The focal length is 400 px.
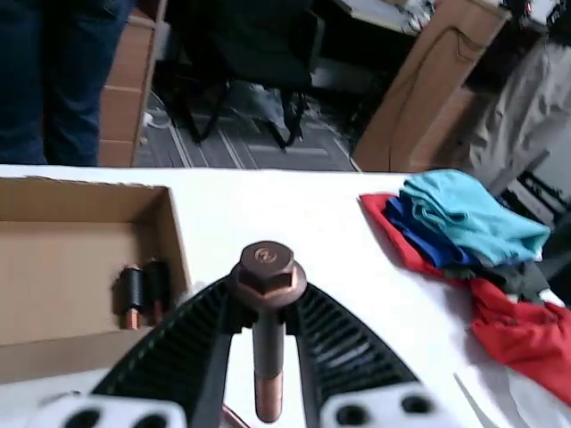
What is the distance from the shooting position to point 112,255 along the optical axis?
1.211ft

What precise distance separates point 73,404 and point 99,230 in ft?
1.117

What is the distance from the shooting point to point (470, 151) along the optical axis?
1.932m

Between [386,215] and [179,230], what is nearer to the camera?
[179,230]

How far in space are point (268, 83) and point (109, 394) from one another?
1.691 m

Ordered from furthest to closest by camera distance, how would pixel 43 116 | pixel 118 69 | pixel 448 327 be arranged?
pixel 118 69 > pixel 43 116 > pixel 448 327

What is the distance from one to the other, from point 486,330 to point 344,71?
7.497 feet

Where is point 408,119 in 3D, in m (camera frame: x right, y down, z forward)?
(0.602, -0.460, 1.977)

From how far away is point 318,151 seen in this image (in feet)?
7.190

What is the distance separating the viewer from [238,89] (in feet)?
7.744

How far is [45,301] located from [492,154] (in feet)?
6.337

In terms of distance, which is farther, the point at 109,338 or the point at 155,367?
the point at 109,338

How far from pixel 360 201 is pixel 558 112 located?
1517 mm

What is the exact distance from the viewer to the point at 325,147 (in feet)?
7.398

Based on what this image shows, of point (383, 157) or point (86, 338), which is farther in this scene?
point (383, 157)

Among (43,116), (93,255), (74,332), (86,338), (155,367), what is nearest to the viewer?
(155,367)

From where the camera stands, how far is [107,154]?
1.259m

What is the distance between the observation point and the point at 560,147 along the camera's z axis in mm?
2210

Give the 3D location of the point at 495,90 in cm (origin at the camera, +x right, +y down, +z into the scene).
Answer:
(97.5, -57.1, 187.4)

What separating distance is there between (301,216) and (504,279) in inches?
9.99

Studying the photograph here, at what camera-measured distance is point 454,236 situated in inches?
19.35

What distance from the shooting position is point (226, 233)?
17.41 inches

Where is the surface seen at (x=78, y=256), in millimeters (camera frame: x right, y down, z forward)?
(-182, 37, 356)
